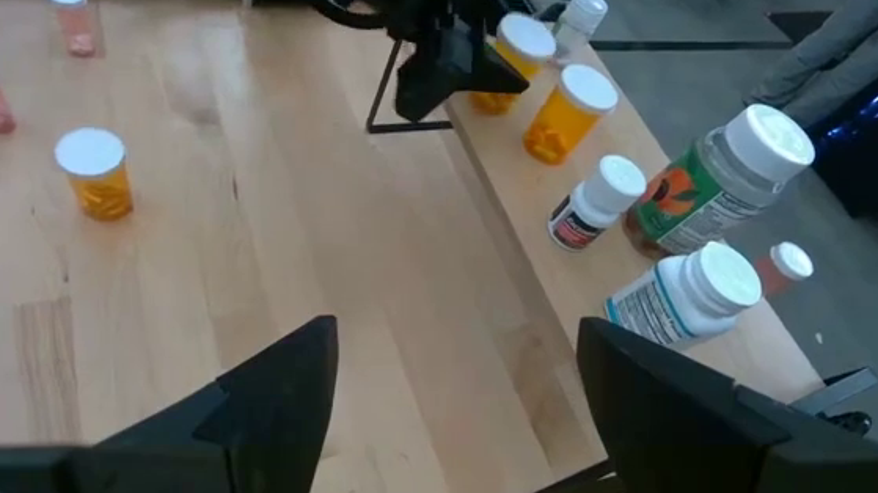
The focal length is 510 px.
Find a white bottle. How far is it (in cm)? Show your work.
Position in the image: (677, 306)
Opposite edges: (666, 257), (701, 340)
Apparent span = √((701 - 666)² + (340 - 257)²) = 90 px
Real span ≈ 5.2 cm
Depth = focal length × real span / apparent span = 510 × 5.2 / 90 = 29.5 cm
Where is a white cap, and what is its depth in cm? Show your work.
Position in the image: (768, 140)
Opposite edges: (740, 114), (798, 172)
Apparent span = √((798 - 740)² + (172 - 114)²) = 82 px
Real span ≈ 4.8 cm
Depth = focal length × real span / apparent span = 510 × 4.8 / 82 = 29.9 cm
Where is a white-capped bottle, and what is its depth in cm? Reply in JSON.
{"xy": [583, 14], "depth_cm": 43.6}
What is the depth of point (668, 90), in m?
2.173
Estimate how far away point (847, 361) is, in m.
1.644
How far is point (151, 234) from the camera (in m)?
0.432
